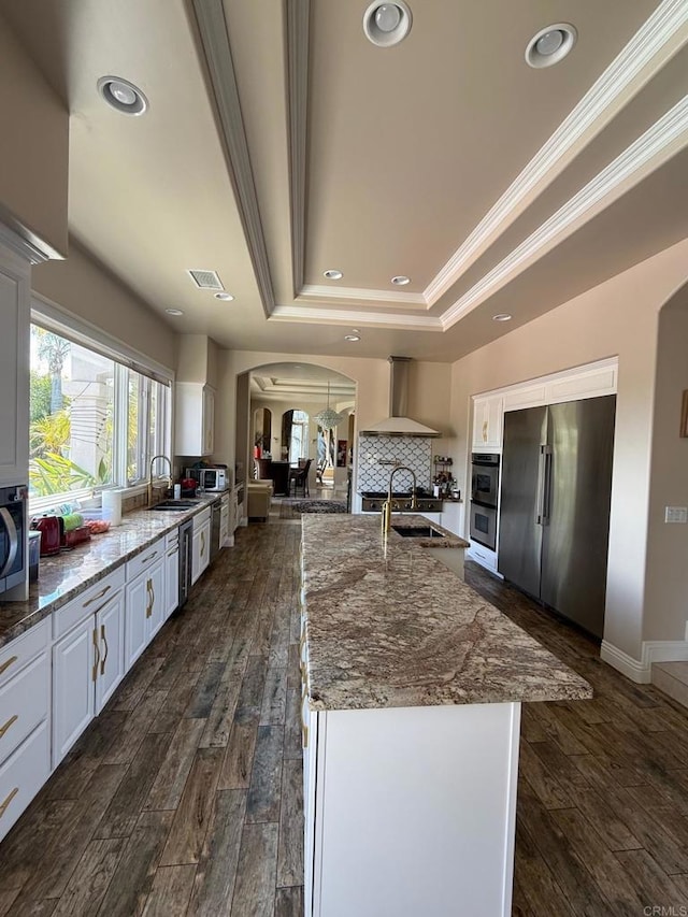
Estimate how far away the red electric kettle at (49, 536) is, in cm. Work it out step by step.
Edge pixels: (48, 515), (48, 556)
Actual size ≈ 23.0 cm
Apparent size = 556 − 515 = 41 px
Focal length ≈ 420 px
Distance from the camera = focal length × actual size / apparent size = 420 × 23.0 / 41 = 235.6 cm
